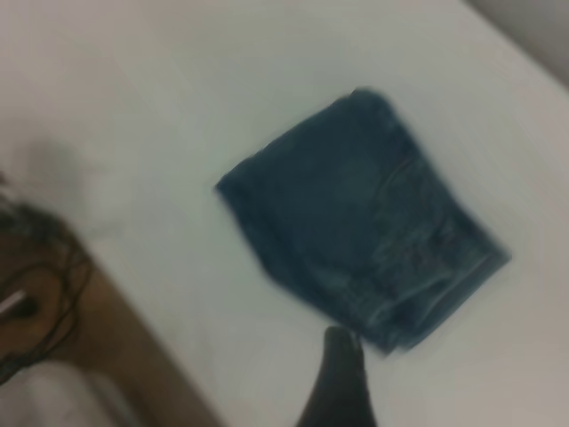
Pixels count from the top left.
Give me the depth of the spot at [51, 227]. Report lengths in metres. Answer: About 0.598 m
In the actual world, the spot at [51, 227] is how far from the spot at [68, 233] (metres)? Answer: About 0.020 m
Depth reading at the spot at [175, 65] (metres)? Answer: About 0.655 m
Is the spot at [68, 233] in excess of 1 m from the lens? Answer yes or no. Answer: No
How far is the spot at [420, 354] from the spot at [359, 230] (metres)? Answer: About 0.140 m
